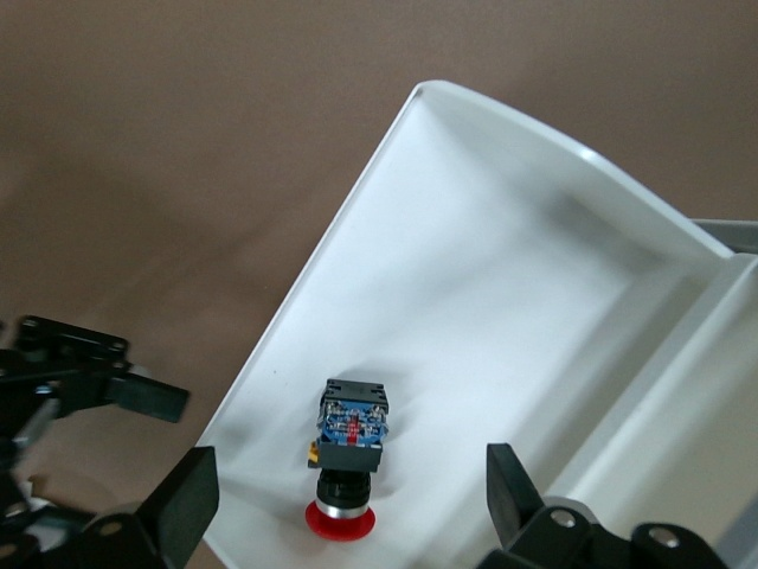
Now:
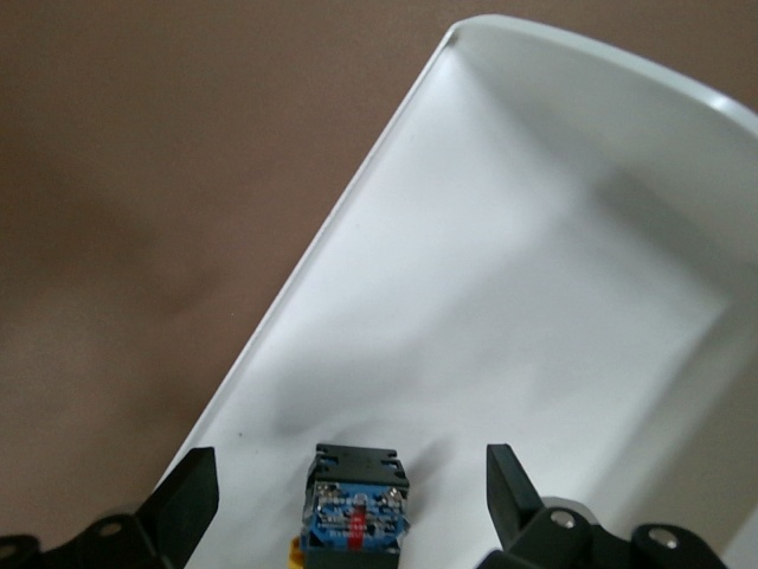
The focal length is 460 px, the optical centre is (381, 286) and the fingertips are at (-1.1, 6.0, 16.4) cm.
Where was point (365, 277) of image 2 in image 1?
[359, 263]
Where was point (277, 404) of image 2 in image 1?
[300, 352]
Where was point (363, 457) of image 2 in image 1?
[359, 387]
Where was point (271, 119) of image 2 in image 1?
[290, 128]
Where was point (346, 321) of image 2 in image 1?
[346, 294]
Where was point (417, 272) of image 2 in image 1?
[397, 258]
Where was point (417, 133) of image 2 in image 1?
[394, 160]
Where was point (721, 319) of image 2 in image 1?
[628, 291]
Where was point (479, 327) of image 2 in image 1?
[443, 296]
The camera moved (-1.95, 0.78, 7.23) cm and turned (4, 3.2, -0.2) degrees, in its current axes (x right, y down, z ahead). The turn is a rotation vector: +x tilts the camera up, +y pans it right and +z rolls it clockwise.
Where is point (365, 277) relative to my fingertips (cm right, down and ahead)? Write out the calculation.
In image 1: (359, 263)
Lens distortion: small
With the camera's turn undone = (359, 263) rotated by (-4, -3.2, 0.2) degrees = (333, 295)
Disparity in x = 333 − 365 = -32 px
Pixels from centre = 333 − 381 = -48 px
Depth = (focal length × move right − pixels from centre × move ahead) / disparity = (460 × (-1.95) − (-48) × 7.23) / (-32) = (-897 − (-347.04)) / (-32) = -549.96 / (-32) = 17.2 cm
Right of the camera = (x − centre x) × depth / focal length = (365 − 381) × 17.2 / 460 = -0.6 cm
Down from the camera = (y − centre y) × depth / focal length = (277 − 286) × 17.2 / 460 = -0.3 cm
From the fingertips = (right, down, depth) − fingertips = (-0.6, -0.3, 17.2) − (-1.1, 6.0, 16.4) = (0.5, -6.3, 0.8) cm
Between the fingers? no
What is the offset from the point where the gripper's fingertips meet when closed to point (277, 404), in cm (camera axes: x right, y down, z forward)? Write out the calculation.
In image 1: (300, 352)
Lens distortion: small, but there's too little parallax to triangulate reliably
Estimated depth ≈ 17.1 cm
Right of the camera = (x − centre x) × depth / focal length = (277 − 381) × 17.1 / 460 = -3.9 cm
Down from the camera = (y − centre y) × depth / focal length = (404 − 286) × 17.1 / 460 = 4.4 cm
From the fingertips = (right, down, depth) − fingertips = (-3.9, 4.4, 17.1) − (-1.1, 6.0, 16.4) = (-2.8, -1.6, 0.7) cm
Between the fingers? maybe
